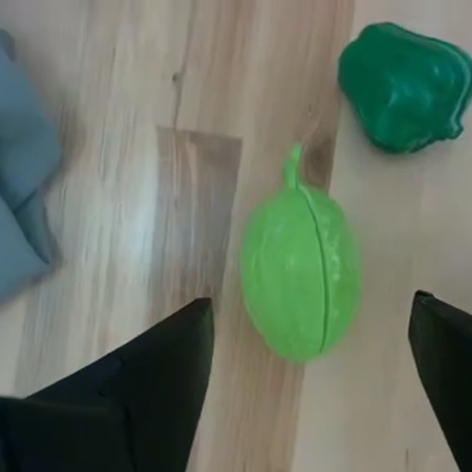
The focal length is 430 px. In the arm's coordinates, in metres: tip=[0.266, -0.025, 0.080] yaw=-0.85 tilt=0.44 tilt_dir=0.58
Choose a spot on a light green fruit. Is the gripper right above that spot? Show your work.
Light green fruit: at (300, 274)
Spot straight below the gripper: (288, 303)
Error right in the picture ≈ 0.004 m
Error up in the picture ≈ 0.011 m
Picture right, in the arm's axes = (cos(yaw), sin(yaw)) = (cos(-0.85), sin(-0.85)) = (0.660, -0.751)
Picture up, in the arm's axes = (-sin(yaw), cos(yaw)) = (0.751, 0.660)
Move = error right × picture right + error up × picture up = 0.004 × (0.660, -0.751) + 0.011 × (0.751, 0.660) = (0.011, 0.004) m
Target = tip + move = (0.266, -0.025) + (0.011, 0.004) = (0.277, -0.021) m
Length of the move = √(0.011² + 0.004²) = 0.012 m
Lined up (within 0.02 m)? 0.012 < 0.02, so yes
